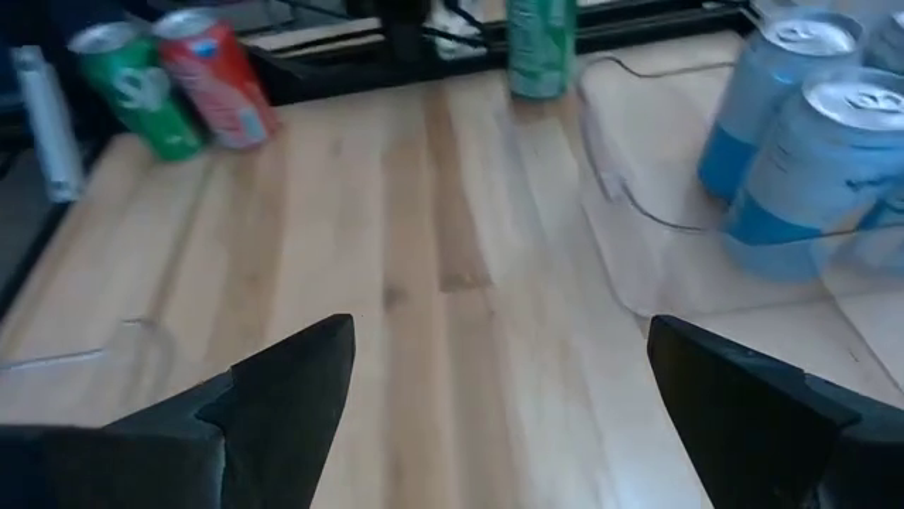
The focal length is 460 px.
If the left and right halves of the photo were swapped, would the red can seen at (x=202, y=55) end up in the left half?
A: no B: yes
Answer: A
Which way should the wrist camera pan, right or left, to bring the silver-blue can seen at (x=827, y=167) to the middle of the image?
A: right B: left
Answer: A
A person stands in front of the camera, facing it. Which of their hands, right or left, is farther from the red can seen at (x=202, y=55)?
A: right B: left
Answer: B
